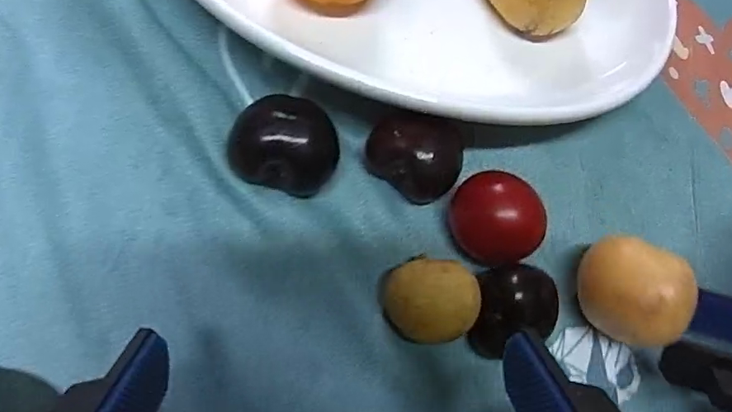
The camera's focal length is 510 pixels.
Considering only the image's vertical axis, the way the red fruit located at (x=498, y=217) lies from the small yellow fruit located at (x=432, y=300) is up.
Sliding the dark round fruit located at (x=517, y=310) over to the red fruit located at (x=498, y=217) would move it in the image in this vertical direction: up.
